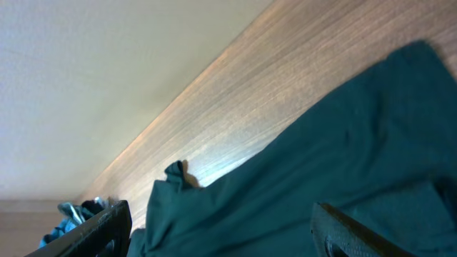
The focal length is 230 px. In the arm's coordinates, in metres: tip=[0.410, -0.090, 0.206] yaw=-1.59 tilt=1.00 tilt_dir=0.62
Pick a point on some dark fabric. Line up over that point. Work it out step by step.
Dark fabric: pixel (370, 142)
Going straight down, the gripper lands at: (363, 207)
Error right in the picture ≈ 0.018 m
Error up in the picture ≈ 0.068 m
Picture right, in the arm's axes = (cos(yaw), sin(yaw)) = (cos(-1.59), sin(-1.59)) = (-0.019, -1.000)
Picture up, in the arm's axes = (-sin(yaw), cos(yaw)) = (1.000, -0.019)
Move = error right × picture right + error up × picture up = 0.018 × (-0.019, -1.000) + 0.068 × (1.000, -0.019) = (0.068, -0.019) m
Goal = tip + move = (0.410, -0.090) + (0.068, -0.019) = (0.478, -0.109) m
Length of the move = √(0.068² + (-0.019)²) = 0.071 m
Lined up before moving (within 0.02 m)? 0.071 ≥ 0.02, so no
